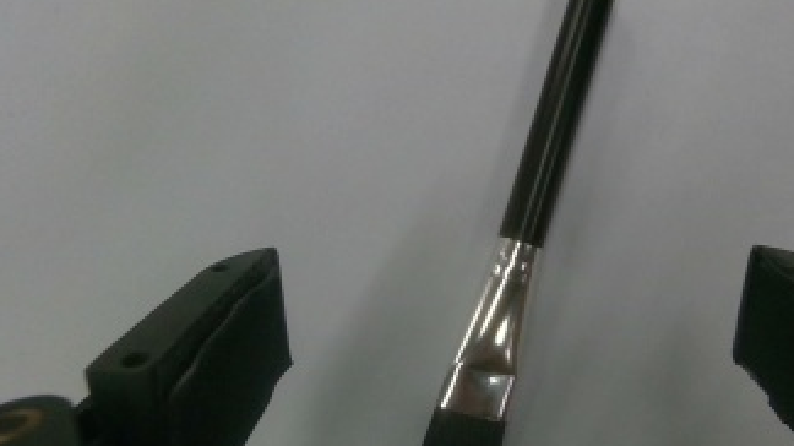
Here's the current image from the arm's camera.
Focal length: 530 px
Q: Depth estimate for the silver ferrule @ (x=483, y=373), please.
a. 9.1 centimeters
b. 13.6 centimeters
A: b. 13.6 centimeters
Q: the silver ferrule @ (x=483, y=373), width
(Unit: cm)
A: 1.3 centimeters
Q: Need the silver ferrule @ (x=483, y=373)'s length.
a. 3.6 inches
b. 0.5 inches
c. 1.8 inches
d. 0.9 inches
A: c. 1.8 inches
